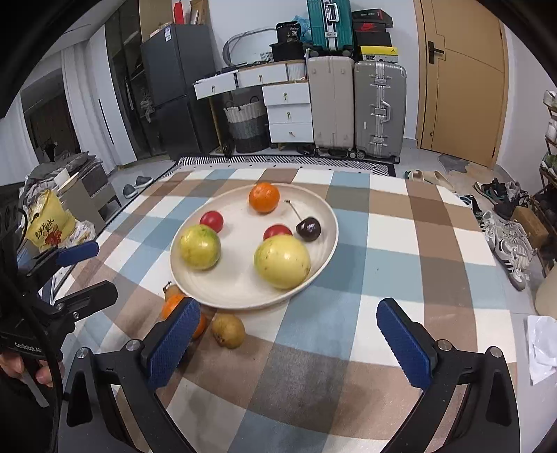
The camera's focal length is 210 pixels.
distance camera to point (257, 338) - 17.2 cm
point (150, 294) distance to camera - 21.5 cm
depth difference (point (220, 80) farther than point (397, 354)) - 114.2 cm
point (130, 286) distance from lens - 22.6 cm
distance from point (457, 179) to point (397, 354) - 164.4 cm
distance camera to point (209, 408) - 12.6 cm
